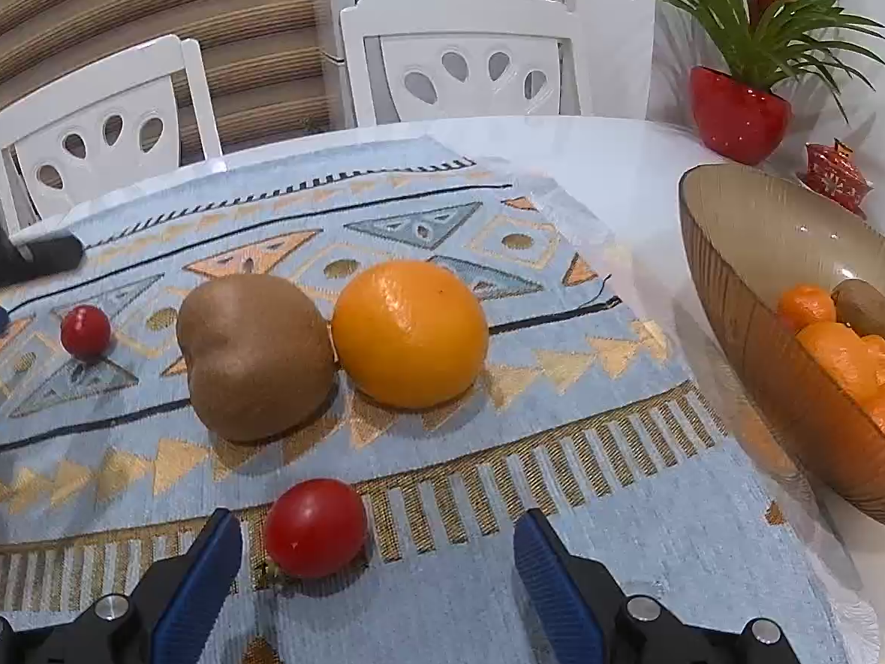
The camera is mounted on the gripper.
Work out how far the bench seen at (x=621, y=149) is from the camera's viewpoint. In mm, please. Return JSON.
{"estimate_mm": 404}
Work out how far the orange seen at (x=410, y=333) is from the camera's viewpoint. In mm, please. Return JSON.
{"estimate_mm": 150}
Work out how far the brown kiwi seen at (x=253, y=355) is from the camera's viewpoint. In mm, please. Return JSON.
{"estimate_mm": 144}
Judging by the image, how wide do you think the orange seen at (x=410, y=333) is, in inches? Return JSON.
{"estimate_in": 2.1}
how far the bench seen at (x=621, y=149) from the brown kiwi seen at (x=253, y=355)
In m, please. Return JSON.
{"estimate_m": 0.481}
